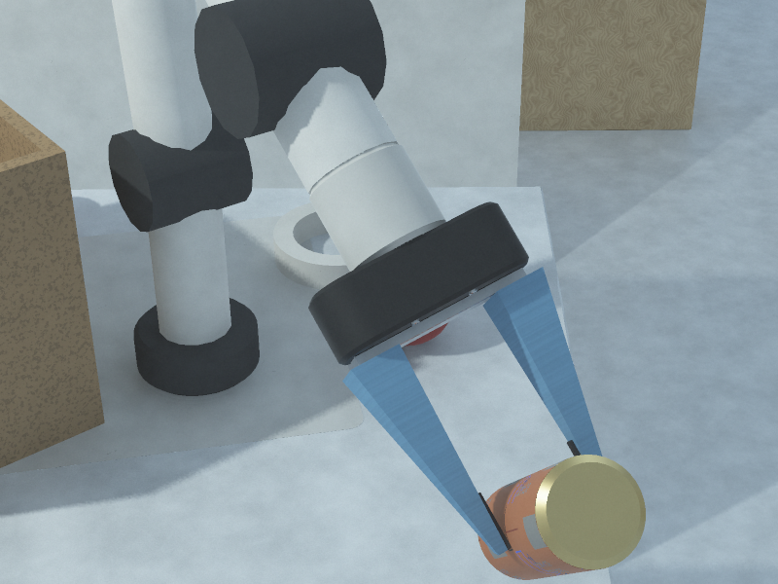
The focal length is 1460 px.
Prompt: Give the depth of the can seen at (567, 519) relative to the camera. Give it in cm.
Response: The can seen at (567, 519) sits about 67.2 centimeters away.

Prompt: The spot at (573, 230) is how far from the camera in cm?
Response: About 309.0 centimeters from the camera.

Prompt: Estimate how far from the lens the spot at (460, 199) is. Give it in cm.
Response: It's roughly 132.0 centimeters from the lens.

